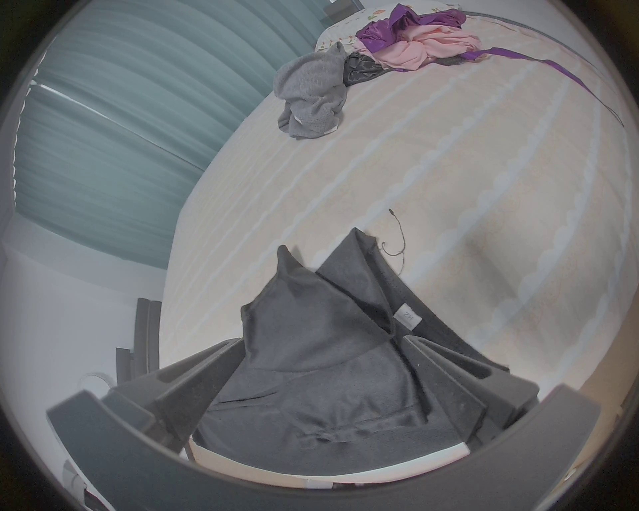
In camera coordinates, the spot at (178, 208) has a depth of 140.5 cm.
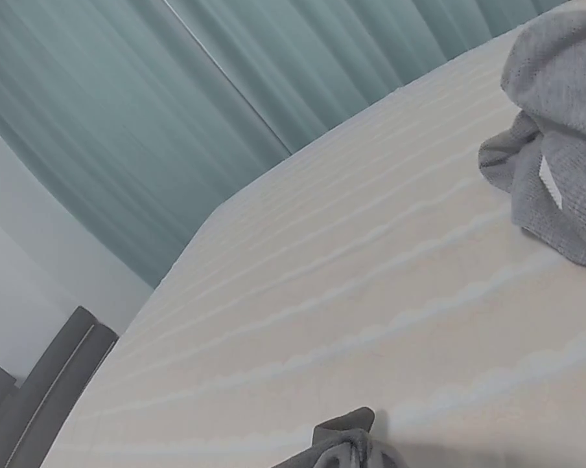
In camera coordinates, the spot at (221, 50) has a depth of 140.0 cm.
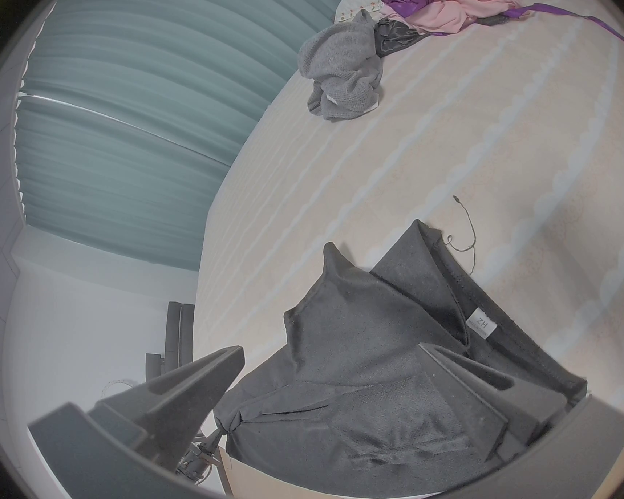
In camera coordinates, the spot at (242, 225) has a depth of 54.3 cm.
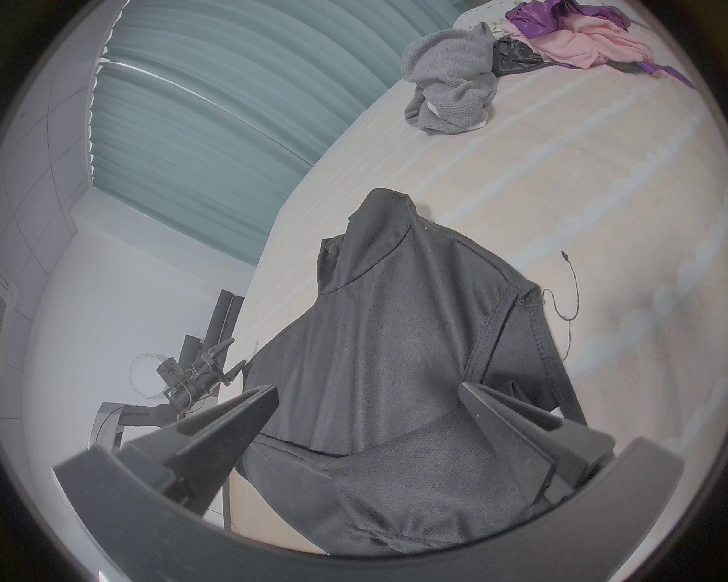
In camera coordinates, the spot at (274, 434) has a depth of 24.9 cm.
